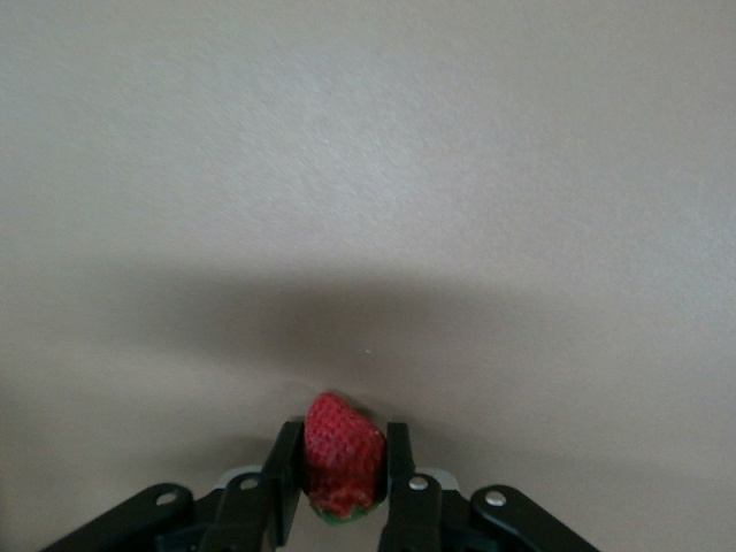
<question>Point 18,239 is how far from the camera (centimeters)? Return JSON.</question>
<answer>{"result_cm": 14.9}</answer>
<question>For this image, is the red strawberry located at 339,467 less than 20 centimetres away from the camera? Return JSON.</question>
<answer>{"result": true}</answer>
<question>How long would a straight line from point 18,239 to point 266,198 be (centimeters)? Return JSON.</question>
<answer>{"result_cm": 8.5}</answer>
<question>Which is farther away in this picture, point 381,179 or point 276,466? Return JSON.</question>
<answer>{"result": "point 381,179"}</answer>
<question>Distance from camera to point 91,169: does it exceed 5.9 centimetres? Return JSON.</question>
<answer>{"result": true}</answer>
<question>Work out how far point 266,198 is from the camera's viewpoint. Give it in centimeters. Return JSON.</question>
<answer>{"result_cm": 15.2}</answer>
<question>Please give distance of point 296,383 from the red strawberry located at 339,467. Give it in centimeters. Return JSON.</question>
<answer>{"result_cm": 3.5}</answer>
